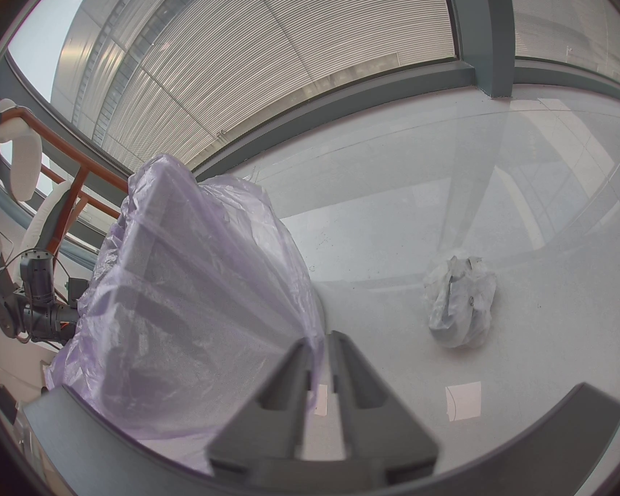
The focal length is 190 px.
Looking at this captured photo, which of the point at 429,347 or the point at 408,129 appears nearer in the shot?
the point at 429,347

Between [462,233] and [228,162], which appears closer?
[462,233]

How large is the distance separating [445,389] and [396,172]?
31.4 cm

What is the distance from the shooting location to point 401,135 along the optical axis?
0.303 metres

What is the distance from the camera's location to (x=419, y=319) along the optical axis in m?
0.191

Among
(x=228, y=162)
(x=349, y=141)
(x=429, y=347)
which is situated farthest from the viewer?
(x=228, y=162)

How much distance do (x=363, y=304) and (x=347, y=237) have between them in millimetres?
102

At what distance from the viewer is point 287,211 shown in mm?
371

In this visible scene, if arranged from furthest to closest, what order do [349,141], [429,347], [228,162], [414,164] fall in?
1. [228,162]
2. [349,141]
3. [414,164]
4. [429,347]

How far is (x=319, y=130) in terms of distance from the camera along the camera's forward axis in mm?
438

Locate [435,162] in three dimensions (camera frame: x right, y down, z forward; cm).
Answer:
(20.3, -13.8, 24.8)

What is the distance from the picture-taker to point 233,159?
1.866 ft

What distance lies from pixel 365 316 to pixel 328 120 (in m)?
0.467

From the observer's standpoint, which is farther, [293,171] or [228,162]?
[228,162]

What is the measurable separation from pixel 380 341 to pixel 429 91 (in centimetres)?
52.9

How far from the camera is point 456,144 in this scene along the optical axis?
23.8cm

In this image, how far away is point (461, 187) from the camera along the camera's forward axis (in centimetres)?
21.3

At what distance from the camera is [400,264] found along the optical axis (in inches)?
8.91

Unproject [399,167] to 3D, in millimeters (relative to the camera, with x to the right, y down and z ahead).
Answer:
(150, -135, 279)

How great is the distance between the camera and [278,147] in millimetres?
505

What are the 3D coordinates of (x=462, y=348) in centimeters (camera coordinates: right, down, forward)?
(16.7, 11.4, 15.4)

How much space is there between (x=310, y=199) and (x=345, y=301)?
20.0cm

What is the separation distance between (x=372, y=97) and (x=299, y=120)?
197 mm
